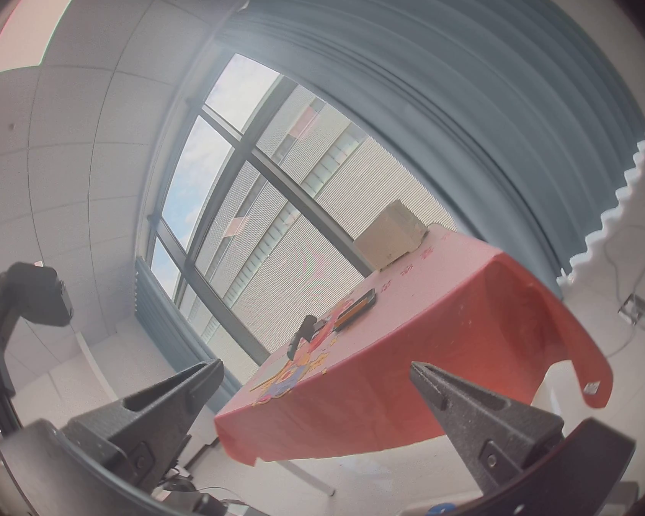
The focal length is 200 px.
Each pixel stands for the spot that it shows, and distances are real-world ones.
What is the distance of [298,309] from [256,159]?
1.111 metres

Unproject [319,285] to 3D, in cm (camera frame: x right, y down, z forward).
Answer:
(-2.4, 18.7, 135.4)

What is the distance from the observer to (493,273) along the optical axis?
212 mm

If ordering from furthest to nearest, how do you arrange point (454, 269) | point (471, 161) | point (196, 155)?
1. point (196, 155)
2. point (471, 161)
3. point (454, 269)

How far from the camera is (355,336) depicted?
38.8 centimetres

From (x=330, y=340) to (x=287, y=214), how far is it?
98.4 cm

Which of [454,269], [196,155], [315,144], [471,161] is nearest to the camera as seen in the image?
[454,269]

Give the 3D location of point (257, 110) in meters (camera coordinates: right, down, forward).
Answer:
(-0.453, -1.050, 1.187)

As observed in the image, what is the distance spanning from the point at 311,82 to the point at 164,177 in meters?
1.847

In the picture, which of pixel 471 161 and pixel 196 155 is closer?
pixel 471 161

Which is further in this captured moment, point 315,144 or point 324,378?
point 315,144

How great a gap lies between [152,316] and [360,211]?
3.153m

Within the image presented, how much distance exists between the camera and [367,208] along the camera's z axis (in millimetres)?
1097

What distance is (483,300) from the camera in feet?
0.731

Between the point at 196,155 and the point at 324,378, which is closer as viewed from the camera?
the point at 324,378

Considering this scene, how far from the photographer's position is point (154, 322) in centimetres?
230.8

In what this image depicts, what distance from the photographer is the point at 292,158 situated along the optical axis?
1163mm

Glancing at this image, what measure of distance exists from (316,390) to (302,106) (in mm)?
1393

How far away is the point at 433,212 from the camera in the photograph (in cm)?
97.5

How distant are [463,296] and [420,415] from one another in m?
0.259

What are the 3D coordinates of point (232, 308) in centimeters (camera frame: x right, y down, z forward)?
(-85.6, 47.9, 176.2)

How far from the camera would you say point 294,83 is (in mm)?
1014

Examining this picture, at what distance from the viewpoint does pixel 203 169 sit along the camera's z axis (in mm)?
1532
